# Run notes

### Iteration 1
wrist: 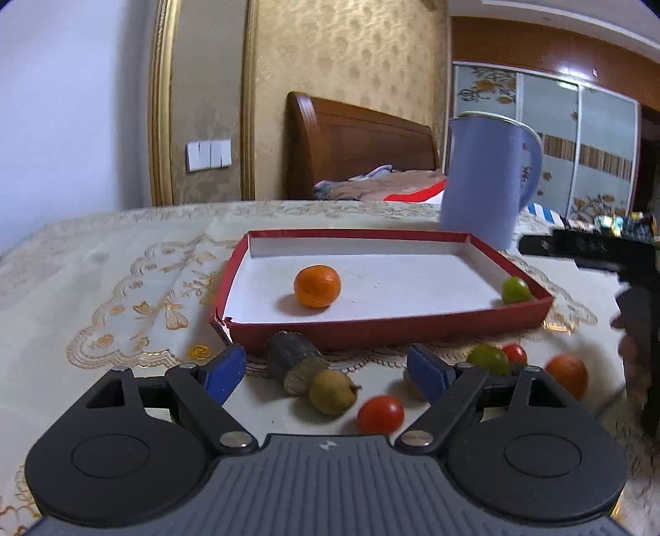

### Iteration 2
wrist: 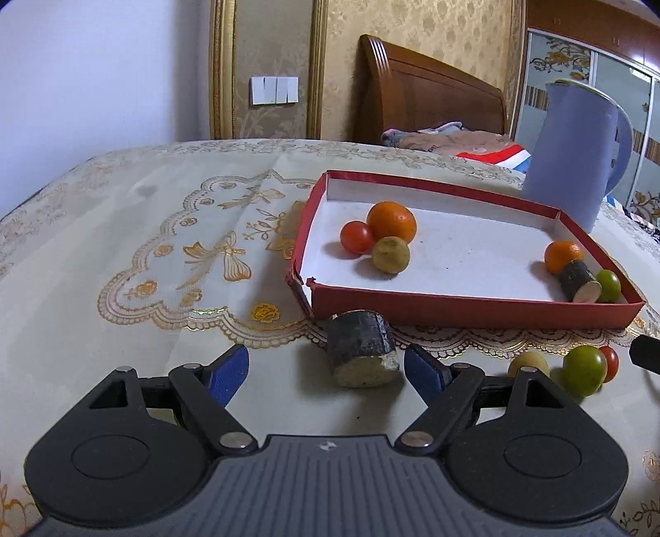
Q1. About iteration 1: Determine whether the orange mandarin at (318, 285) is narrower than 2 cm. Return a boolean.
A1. false

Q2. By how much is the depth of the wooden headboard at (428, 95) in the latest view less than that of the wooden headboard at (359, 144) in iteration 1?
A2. 25.6 cm

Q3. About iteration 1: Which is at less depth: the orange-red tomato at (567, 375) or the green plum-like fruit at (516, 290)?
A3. the orange-red tomato

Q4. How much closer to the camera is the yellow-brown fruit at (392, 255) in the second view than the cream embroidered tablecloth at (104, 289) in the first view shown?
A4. 7.3 cm

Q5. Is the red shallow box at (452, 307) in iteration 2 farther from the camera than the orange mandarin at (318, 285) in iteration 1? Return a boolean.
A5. false

